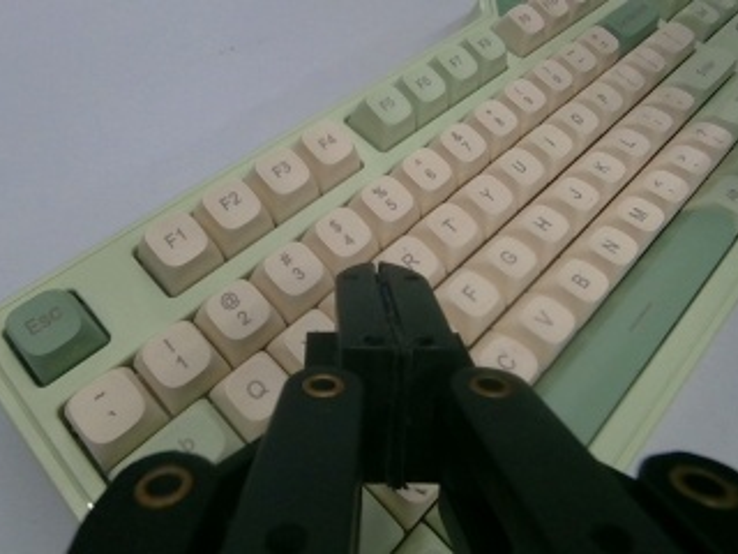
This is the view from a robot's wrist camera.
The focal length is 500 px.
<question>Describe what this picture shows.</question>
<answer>A black gripper is held over a pale green keyboard with cream and green keys, resting on a plain, light surface.</answer>
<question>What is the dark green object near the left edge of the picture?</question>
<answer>It is the Esc key.</answer>
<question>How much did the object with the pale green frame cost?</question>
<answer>I can't tell its price from the photo.</answer>
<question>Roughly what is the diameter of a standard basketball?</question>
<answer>About 24 centimetres</answer>
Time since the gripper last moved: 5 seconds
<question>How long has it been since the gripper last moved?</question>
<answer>It has been 5 seconds since the gripper last moved.</answer>
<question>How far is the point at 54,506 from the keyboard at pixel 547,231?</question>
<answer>roughly 16.2 centimetres</answer>
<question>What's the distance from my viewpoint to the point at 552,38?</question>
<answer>roughly 22.2 centimetres</answer>
